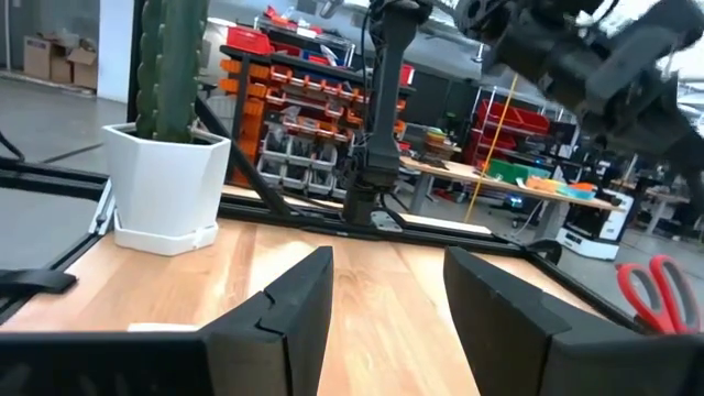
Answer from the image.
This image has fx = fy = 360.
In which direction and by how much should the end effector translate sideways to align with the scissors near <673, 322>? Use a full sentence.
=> To line the gripper up with the scissors near <673, 322>, it needs to move 10.7 inches right.
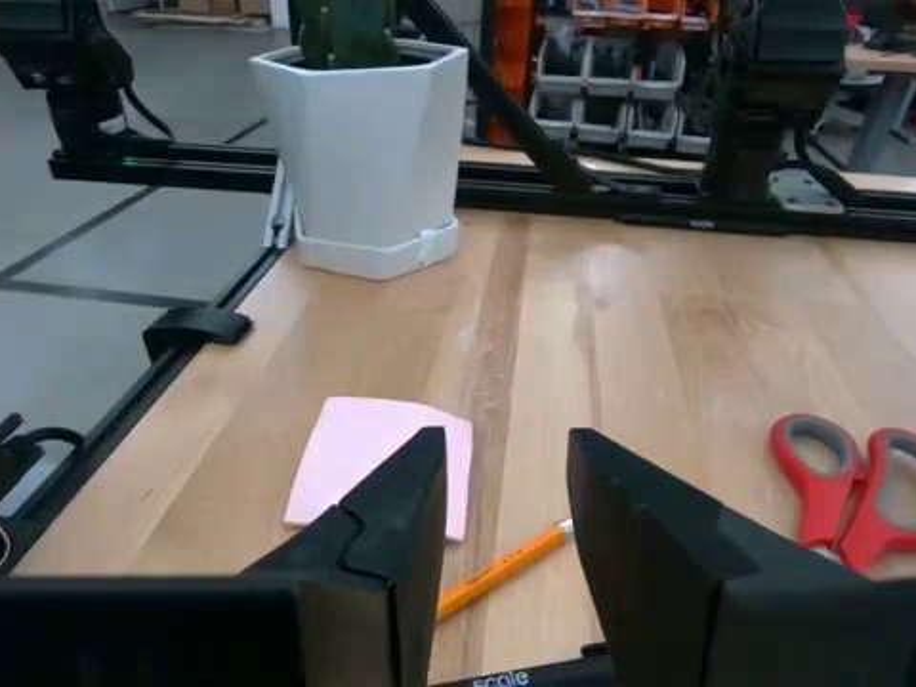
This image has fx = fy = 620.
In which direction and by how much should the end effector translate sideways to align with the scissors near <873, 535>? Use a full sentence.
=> To line the gripper up with the scissors near <873, 535>, it needs to move 6.4 inches right.
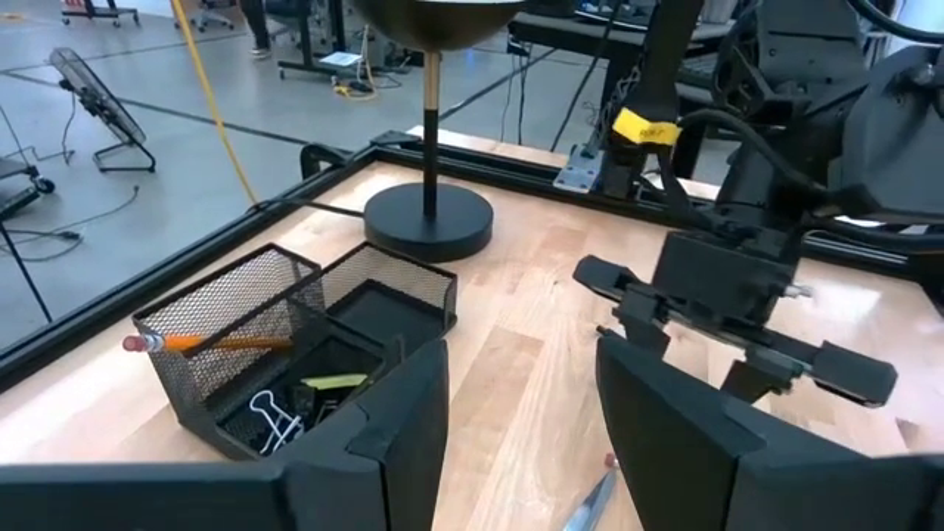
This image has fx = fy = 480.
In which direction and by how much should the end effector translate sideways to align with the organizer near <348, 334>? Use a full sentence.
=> To line the gripper up with the organizer near <348, 334>, it needs to move 4.1 inches left.
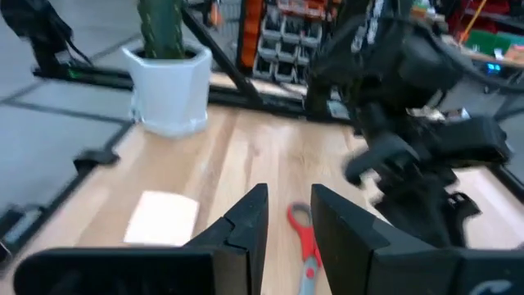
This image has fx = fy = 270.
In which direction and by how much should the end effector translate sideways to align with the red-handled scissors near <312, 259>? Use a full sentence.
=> To line the gripper up with the red-handled scissors near <312, 259>, it needs to move 1.9 inches right.
